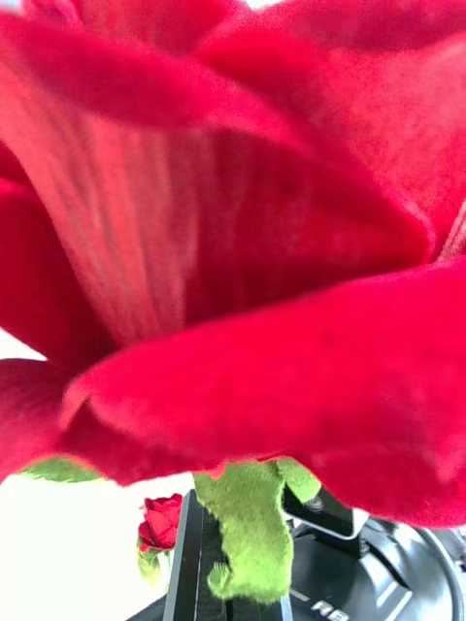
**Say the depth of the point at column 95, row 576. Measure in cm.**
47.6 cm or so.

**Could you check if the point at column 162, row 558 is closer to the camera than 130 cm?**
Yep

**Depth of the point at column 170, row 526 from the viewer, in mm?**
Roughly 536 mm from the viewpoint.

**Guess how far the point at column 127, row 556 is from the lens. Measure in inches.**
The depth is 20.6 in.

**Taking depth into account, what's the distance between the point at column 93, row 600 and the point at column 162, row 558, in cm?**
Approximately 11.8 cm.

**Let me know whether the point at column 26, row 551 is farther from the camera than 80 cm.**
Nope

